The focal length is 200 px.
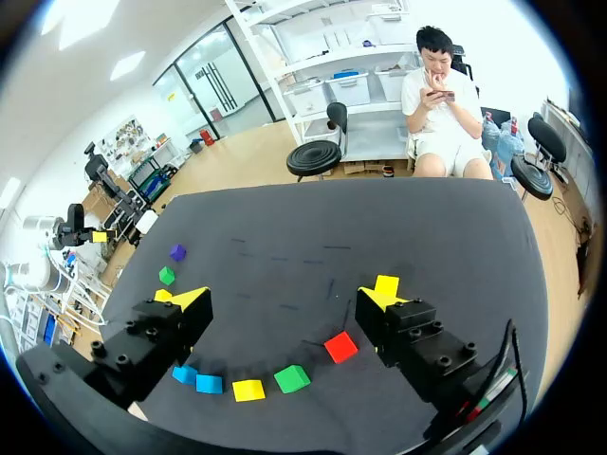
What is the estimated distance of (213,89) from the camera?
10.234 ft

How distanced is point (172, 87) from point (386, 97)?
14.918ft

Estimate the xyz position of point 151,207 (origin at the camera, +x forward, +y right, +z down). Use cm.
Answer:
(329.6, -276.2, -25.7)

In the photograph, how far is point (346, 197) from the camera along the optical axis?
39.7 cm

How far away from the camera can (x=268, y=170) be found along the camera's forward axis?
2213mm

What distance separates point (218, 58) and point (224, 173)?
2.273m

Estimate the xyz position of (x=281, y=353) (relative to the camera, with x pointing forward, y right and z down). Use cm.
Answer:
(23.8, -1.2, 18.8)

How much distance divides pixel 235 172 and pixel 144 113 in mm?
3489

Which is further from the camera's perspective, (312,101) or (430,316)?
(312,101)

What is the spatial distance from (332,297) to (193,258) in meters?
0.352

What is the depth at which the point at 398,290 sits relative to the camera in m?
0.236

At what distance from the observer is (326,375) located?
0.194 metres

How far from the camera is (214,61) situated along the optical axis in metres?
2.587

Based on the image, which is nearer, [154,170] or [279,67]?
[279,67]

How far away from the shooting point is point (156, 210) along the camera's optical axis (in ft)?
9.903

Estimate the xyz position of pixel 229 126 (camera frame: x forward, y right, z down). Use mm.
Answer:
(3809, -1279, -1995)

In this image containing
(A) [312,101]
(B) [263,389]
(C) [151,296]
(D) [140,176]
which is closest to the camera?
(B) [263,389]

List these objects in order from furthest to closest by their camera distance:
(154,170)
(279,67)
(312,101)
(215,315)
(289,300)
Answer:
(154,170) > (279,67) > (312,101) > (215,315) > (289,300)

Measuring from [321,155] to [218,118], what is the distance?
3653 millimetres

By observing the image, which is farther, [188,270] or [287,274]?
[188,270]

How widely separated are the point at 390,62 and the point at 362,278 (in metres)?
1.774

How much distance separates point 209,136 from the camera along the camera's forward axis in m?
4.144

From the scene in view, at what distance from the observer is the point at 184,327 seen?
2.73 inches
